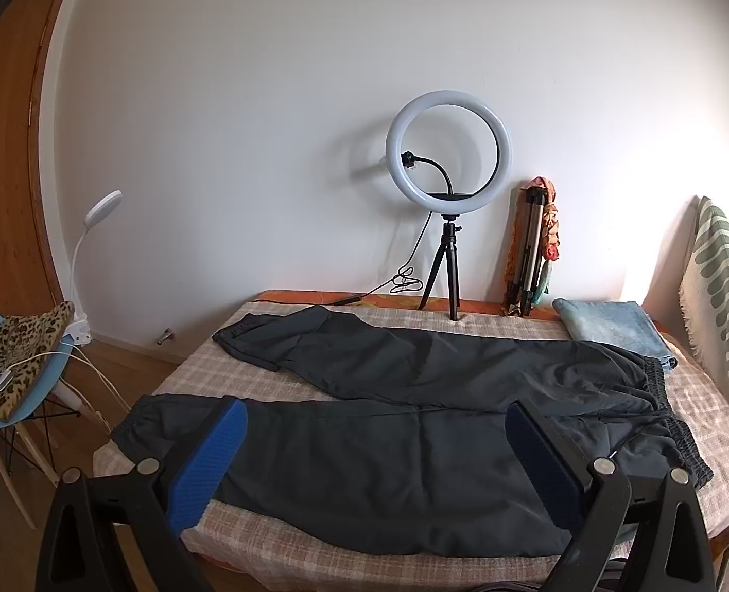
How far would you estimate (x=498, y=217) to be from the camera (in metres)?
0.648

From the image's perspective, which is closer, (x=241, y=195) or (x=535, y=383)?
(x=535, y=383)

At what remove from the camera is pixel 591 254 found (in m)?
0.629

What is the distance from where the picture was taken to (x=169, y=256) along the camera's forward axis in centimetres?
87.9

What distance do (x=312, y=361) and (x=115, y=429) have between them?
36.6cm

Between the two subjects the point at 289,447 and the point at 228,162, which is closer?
the point at 289,447

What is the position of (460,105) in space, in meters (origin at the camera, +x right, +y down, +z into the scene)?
(0.166, -0.341, 0.474)

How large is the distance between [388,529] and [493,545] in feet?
0.352

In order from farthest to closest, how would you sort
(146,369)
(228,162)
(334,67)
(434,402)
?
(146,369), (228,162), (334,67), (434,402)

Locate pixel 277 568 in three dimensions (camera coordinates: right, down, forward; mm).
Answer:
(-91, 274, 224)

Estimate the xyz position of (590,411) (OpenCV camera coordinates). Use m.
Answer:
(0.326, 0.165, 0.353)

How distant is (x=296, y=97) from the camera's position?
60.6 centimetres

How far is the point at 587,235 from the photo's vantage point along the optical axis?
0.612 meters

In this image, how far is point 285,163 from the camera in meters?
0.685

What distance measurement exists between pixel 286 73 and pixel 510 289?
28.15 inches

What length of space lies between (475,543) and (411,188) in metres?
0.549

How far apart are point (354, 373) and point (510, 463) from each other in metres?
0.272

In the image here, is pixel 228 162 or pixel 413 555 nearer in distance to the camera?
pixel 413 555

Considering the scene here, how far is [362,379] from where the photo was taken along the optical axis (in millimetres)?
480

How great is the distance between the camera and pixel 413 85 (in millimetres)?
552

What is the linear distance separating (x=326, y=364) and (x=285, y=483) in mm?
227

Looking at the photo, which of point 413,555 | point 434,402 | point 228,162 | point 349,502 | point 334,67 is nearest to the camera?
point 413,555

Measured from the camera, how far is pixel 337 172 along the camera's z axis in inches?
26.59
